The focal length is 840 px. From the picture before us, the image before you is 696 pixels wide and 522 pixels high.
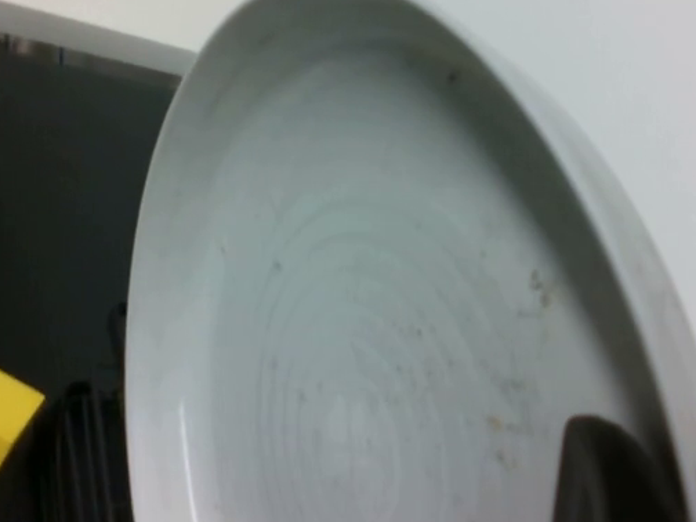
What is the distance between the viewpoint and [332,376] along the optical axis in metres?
0.210

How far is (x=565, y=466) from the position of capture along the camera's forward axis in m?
0.115

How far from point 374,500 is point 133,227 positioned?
0.465m

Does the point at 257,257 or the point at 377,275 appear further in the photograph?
the point at 257,257

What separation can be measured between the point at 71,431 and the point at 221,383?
26.8 cm

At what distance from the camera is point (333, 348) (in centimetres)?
20.8

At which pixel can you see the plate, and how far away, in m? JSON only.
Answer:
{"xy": [366, 361], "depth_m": 0.198}

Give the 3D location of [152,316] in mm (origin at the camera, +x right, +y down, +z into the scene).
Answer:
(-60, 17, 254)

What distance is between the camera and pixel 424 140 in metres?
0.176

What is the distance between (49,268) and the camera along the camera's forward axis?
56.2 cm

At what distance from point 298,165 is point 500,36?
0.435m

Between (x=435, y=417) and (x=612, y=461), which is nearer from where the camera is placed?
(x=612, y=461)

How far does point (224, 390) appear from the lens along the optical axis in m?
0.247

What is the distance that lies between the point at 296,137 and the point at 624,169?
1.176 feet

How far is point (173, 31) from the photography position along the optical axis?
2.633 feet

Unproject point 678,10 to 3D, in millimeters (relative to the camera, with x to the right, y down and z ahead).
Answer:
(190, -144, 490)

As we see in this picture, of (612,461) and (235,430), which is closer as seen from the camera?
(612,461)

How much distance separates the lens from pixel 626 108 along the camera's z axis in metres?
0.516
